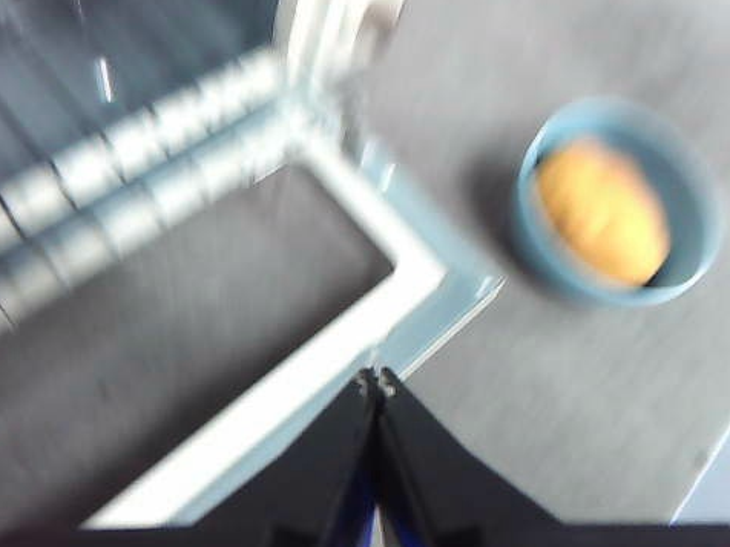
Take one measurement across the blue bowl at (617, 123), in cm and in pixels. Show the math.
True size ≈ 12.1 cm
Opposite edges: (520, 173), (718, 239)
Size in pixels = √((718 - 520)² + (239 - 173)²) = 209 px
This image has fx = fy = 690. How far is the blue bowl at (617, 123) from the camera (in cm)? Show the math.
Distance from the camera = focal length × true size / size in pixels = 690 × 12.1 / 209 = 39.9 cm
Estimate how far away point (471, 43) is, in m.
0.50
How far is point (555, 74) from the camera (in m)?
0.51
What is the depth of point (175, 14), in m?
0.41
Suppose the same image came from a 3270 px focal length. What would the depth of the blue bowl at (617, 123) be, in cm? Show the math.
Distance from the camera = focal length × true size / size in pixels = 3270 × 12.1 / 209 = 189.3 cm
